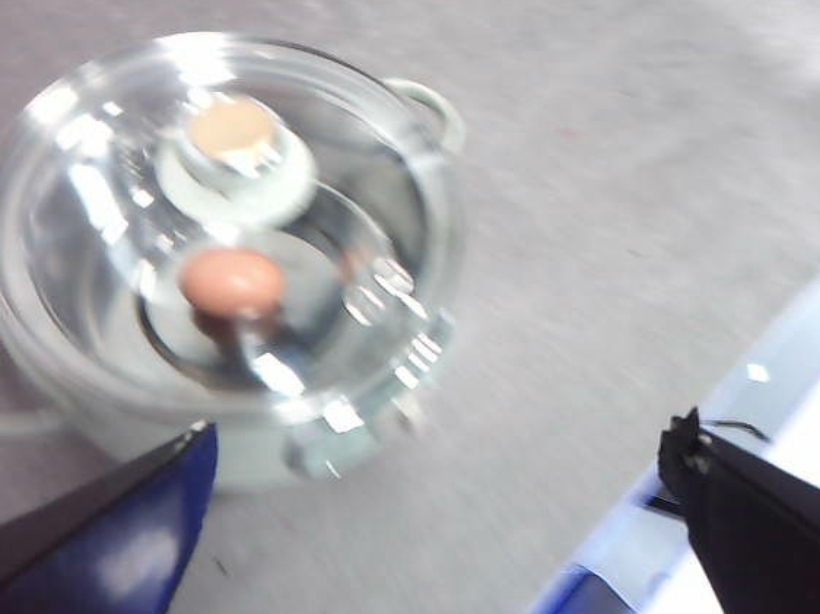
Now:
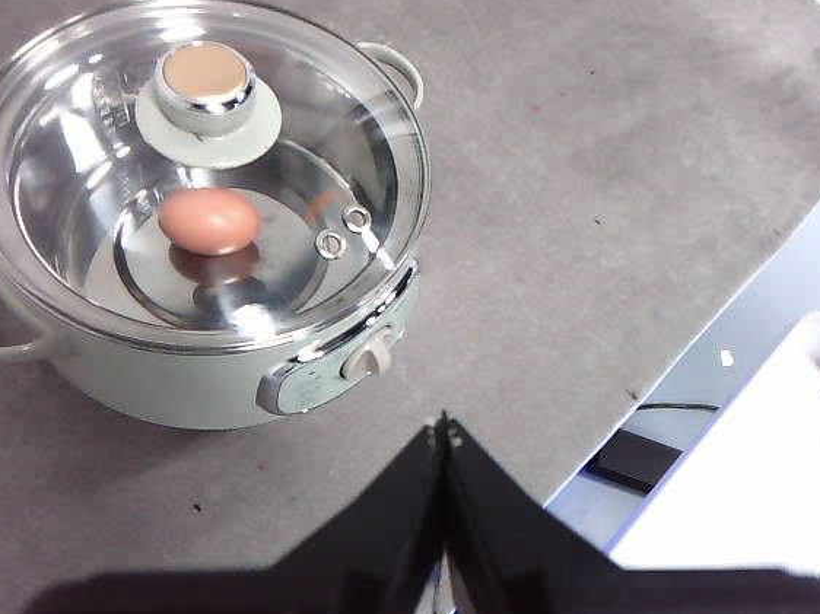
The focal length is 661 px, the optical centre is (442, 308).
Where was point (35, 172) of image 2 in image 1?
[50, 230]
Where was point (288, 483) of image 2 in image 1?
[314, 541]
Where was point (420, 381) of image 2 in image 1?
[451, 428]
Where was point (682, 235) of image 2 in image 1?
[724, 266]
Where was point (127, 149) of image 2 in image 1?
[149, 198]
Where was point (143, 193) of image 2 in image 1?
[167, 239]
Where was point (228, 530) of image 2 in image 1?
[253, 592]
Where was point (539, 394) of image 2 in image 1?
[575, 441]
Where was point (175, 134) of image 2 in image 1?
[200, 192]
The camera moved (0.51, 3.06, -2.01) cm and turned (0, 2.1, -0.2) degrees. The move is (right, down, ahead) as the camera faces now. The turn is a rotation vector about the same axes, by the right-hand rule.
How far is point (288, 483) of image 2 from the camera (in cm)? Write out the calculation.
Match in image 1: (314, 541)
Lens distortion: small
Without the rotation = (314, 541) rotated by (0, -2.1, 0.2) degrees = (288, 542)
Parallax in y = 542 - 483 = 59 px
Pixels from centre = 542 - 308 = 234 px
Depth = (focal length · move down - pixels from centre · move ahead) / parallax = (661 · 3.06 - 234 · (-2.01)) / 59 = (2022.66 - (-470.34)) / 59 = 2493 / 59 = 42.3 cm
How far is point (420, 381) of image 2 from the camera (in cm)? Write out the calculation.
Match in image 1: (451, 428)
Lens distortion: small
Without the rotation = (451, 428) rotated by (0, -2.1, 0.2) degrees = (426, 428)
Parallax in y = 428 - 381 = 47 px
Pixels from centre = 428 - 308 = 120 px
Depth = (focal length · move down - pixels from centre · move ahead) / parallax = (661 · 3.06 - 120 · (-2.01)) / 47 = (2022.66 - (-241.2)) / 47 = 2263.86 / 47 = 48.2 cm
